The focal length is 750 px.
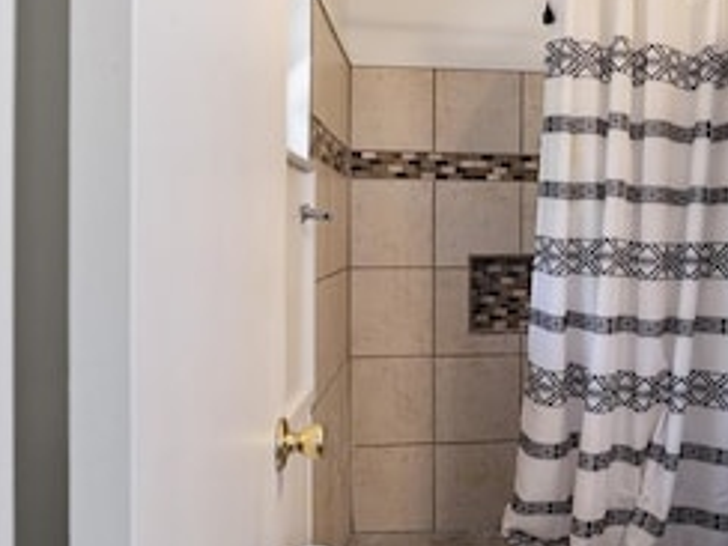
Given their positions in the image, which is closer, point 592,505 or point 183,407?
point 183,407

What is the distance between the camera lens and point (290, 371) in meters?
1.90

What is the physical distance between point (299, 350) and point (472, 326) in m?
1.09

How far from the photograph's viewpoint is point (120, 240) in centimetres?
55

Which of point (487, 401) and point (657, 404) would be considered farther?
point (487, 401)

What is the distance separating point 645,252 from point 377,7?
1.42 metres

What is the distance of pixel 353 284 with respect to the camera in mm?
2856

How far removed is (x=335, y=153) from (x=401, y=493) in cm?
129

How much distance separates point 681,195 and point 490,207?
0.90m

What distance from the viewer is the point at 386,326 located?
289 cm

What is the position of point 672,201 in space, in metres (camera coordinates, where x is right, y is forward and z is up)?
(0.92, 2.08, 0.21)

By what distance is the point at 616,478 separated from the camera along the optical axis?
2.15 m

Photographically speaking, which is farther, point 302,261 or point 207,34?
point 302,261

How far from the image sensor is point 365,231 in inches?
113

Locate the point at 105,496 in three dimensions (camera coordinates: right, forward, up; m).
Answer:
(-0.15, 0.55, -0.14)

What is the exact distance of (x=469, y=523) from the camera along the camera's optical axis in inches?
112

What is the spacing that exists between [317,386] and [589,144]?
1007mm

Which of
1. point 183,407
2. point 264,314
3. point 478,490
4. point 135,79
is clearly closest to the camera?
point 135,79

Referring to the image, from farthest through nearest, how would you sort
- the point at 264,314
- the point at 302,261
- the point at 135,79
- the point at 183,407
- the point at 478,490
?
the point at 478,490 > the point at 302,261 > the point at 264,314 > the point at 183,407 > the point at 135,79

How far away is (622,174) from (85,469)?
182 cm

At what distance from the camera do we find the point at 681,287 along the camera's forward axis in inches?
81.0

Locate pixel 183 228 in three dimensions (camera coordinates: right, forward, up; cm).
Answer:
(-13, 64, 4)

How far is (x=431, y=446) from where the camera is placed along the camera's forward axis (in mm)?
2870
